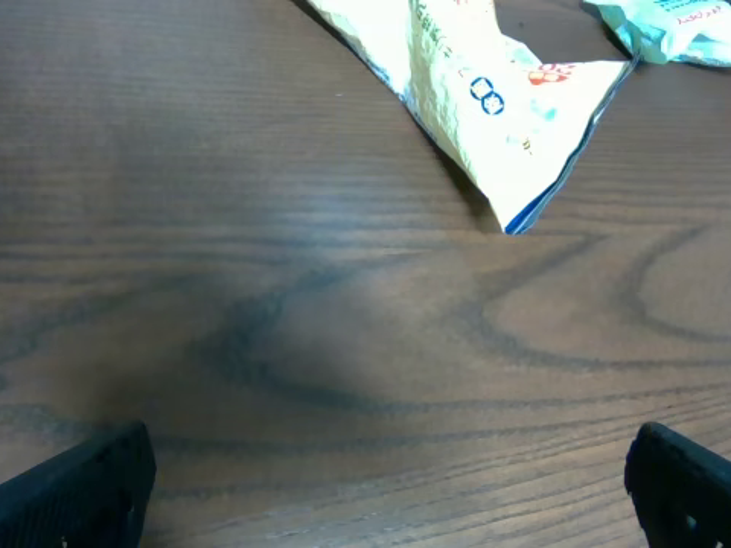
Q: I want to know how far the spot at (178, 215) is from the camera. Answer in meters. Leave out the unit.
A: 0.217
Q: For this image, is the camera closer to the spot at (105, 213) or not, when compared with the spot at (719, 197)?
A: yes
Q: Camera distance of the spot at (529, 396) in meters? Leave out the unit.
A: 0.223
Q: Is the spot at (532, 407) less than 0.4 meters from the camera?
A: yes
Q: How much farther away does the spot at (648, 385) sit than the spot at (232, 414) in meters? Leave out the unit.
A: 0.049
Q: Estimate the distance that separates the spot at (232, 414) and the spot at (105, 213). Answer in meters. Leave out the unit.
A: 0.099
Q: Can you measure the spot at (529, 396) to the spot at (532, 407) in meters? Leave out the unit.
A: 0.005
